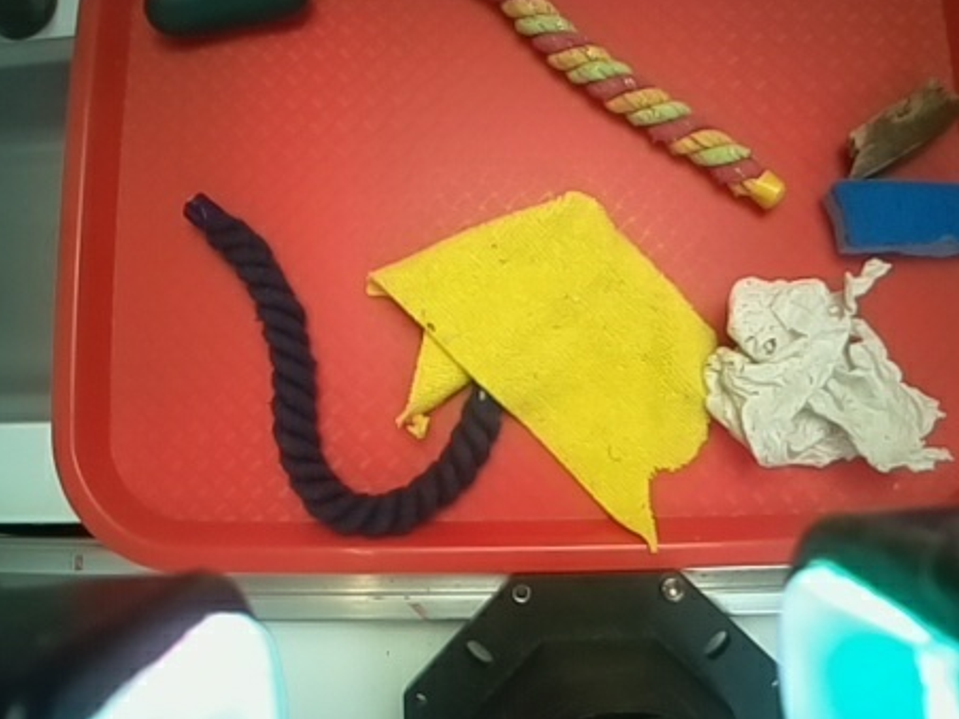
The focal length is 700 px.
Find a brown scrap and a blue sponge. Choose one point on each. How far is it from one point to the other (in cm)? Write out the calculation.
Brown scrap: pixel (909, 120), depth ~ 28.0 cm
Blue sponge: pixel (913, 218), depth ~ 28.5 cm
Gap in the image plane ~ 4.0 cm
Depth gap = 28.5 - 28.0 = 0.5 cm
Distance = sqrt(gap in the image plane**2 + depth gap**2) = sqrt(4.0**2 + 0.5**2) = 4.0 cm
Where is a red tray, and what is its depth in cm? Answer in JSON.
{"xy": [532, 545], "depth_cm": 27.9}
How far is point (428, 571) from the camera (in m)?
0.28
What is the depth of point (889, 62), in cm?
30.2
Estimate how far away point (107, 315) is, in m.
0.29
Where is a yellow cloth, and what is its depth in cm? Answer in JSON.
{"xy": [562, 339], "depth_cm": 28.8}
